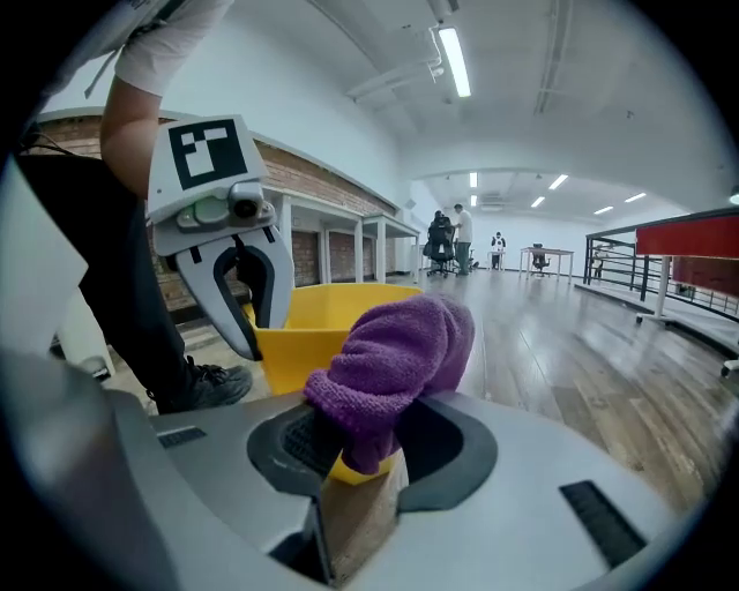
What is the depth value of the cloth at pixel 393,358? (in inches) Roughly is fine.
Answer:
Looks like 3 in.
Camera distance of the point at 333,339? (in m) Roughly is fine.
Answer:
Approximately 0.12 m.
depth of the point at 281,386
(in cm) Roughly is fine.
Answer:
I'd estimate 13 cm.
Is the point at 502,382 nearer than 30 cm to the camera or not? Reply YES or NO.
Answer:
NO
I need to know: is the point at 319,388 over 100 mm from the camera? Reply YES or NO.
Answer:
NO
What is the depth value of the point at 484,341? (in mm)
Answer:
About 671 mm from the camera.
